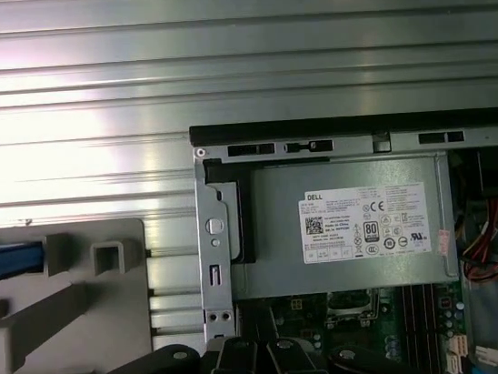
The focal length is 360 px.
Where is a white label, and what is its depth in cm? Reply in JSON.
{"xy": [353, 223], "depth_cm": 21.4}
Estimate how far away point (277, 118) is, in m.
0.378
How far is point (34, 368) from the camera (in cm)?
35.3
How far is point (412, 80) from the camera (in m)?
0.383
